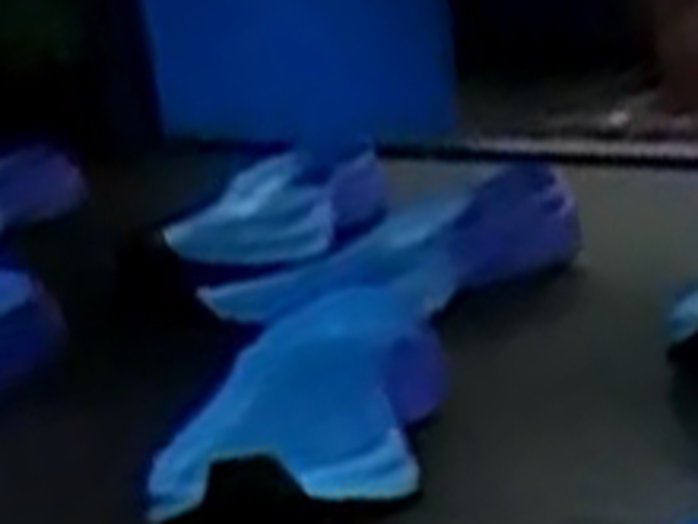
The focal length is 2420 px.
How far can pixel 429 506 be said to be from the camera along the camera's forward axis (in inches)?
33.95

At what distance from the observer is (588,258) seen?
1232mm

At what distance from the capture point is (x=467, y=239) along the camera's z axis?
1.24 meters

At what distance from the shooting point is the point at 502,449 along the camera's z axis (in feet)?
3.27

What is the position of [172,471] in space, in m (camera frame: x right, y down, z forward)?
(-0.061, 0.073, 0.850)

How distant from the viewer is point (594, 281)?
1211 millimetres

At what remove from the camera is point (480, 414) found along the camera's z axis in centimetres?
100.0

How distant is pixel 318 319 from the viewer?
1059 mm

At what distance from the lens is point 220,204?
1471 mm

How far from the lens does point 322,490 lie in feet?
2.70
